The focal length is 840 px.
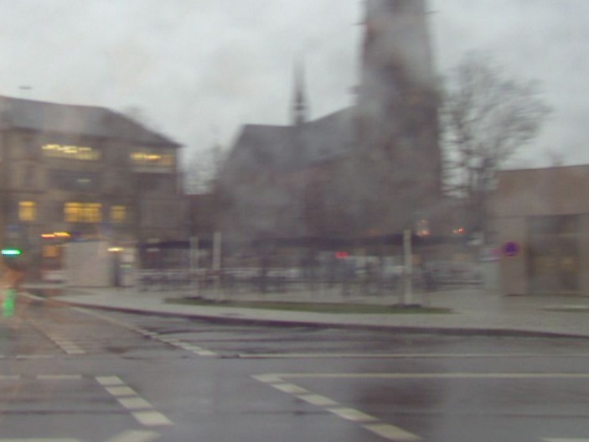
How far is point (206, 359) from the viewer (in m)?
10.8

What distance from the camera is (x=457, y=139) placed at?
8167cm

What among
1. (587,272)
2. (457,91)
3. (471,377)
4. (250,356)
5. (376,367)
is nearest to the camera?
(471,377)

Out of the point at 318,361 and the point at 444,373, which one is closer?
the point at 444,373

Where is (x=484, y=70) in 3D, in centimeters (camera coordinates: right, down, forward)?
(1636, -1290, 7763)

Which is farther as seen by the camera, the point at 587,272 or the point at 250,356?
the point at 587,272

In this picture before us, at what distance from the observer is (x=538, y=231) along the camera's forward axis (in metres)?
32.2

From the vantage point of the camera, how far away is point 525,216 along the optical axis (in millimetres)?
32279

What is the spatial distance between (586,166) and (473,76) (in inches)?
2042

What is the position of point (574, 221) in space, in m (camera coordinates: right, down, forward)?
(9.75, 0.05, 31.65)

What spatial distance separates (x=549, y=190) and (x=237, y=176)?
37.6 ft

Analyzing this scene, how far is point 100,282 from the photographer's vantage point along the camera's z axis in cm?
4976

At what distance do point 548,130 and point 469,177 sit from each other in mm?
51958

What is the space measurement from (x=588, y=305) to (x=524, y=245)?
5136 millimetres

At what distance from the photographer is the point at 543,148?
32.0m

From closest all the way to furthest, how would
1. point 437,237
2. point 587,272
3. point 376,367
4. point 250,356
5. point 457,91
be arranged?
point 376,367, point 250,356, point 587,272, point 437,237, point 457,91

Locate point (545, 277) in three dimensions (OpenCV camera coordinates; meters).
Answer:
(8.89, 1.99, 32.06)

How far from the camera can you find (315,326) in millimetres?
17566

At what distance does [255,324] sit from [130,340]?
536cm

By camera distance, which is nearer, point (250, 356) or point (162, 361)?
point (162, 361)

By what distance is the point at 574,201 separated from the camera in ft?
103

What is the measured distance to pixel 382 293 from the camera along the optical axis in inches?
1462

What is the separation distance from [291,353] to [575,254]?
876 inches
